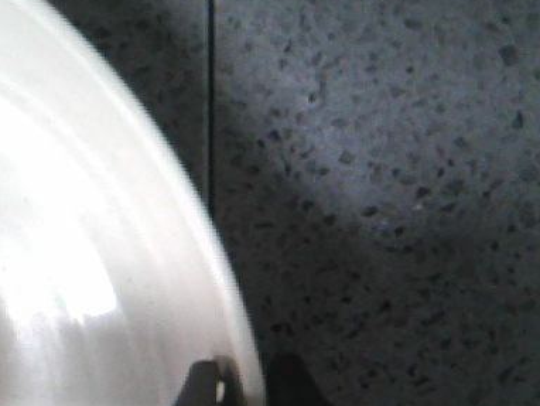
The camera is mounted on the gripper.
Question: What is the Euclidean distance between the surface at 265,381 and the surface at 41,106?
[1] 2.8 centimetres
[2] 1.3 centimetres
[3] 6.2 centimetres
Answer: 3

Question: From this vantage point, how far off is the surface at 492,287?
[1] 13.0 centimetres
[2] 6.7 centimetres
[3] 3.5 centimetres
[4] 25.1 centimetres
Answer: 1

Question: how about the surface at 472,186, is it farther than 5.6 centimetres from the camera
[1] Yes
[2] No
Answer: 1

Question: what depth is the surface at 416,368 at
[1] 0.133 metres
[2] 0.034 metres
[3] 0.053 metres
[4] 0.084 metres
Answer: 1

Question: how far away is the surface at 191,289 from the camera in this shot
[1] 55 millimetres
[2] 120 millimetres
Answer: 2

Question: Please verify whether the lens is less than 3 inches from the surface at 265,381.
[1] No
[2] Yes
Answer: 1

